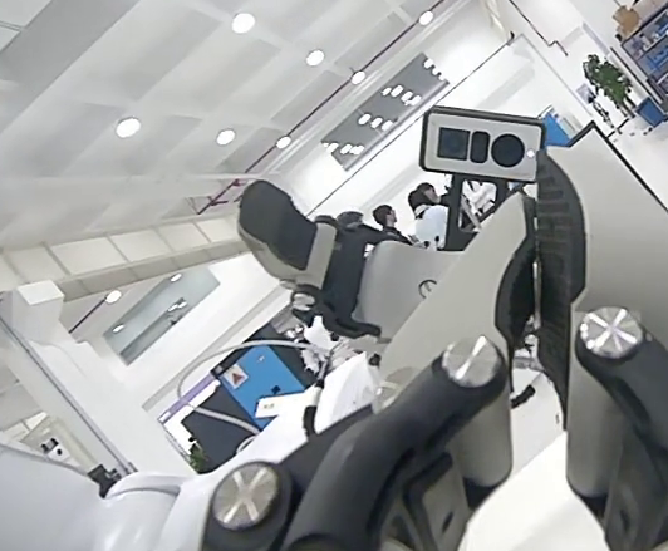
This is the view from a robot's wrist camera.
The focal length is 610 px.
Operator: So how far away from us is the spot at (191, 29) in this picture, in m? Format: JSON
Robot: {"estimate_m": 5.28}
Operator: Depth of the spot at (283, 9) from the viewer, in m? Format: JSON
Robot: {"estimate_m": 5.55}
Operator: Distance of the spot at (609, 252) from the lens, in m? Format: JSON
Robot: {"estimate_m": 0.10}
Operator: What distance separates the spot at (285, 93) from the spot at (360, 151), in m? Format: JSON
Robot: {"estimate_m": 1.03}
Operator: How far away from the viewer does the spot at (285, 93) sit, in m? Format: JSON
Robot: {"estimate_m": 6.68}
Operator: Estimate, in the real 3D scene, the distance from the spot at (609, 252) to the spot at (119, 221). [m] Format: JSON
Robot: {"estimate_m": 7.10}
